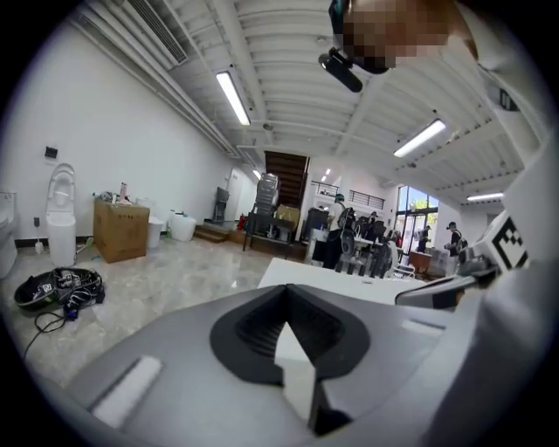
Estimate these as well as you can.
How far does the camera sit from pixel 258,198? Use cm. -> 319 centimeters
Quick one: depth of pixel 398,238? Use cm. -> 567 centimeters
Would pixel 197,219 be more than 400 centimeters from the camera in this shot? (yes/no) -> no
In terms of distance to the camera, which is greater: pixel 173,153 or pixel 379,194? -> pixel 379,194
